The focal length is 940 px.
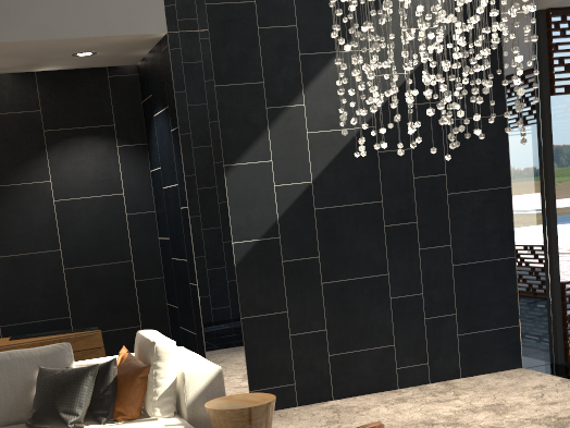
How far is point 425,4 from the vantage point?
7430mm

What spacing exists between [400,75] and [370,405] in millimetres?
2495

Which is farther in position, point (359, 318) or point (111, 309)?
point (111, 309)

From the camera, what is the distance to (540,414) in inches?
239

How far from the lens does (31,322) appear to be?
25.3 feet

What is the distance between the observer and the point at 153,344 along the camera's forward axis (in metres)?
5.23

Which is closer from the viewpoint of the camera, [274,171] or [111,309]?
[274,171]

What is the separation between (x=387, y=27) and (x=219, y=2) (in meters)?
1.66

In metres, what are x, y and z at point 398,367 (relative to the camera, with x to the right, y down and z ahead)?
(0.90, 1.21, 7.32)

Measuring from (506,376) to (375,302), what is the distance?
4.01ft

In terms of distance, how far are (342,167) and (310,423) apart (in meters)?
1.96

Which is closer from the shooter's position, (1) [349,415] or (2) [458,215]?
(1) [349,415]

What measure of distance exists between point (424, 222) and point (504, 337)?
117 cm

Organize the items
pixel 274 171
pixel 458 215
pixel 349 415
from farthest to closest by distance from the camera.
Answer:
pixel 458 215 → pixel 274 171 → pixel 349 415

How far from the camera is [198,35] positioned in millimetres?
6876

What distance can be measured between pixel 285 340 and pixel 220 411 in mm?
2192

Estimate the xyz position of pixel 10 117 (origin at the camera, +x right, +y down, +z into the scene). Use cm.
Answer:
(-221, -76, 770)

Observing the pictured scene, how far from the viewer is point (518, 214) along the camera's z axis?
302 inches

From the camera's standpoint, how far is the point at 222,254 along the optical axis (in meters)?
6.89

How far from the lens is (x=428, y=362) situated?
291 inches

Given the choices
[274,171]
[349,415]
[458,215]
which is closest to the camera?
[349,415]

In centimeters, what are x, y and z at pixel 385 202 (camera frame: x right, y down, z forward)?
(77, -8, 730)

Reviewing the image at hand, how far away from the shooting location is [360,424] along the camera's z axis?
6.30 meters
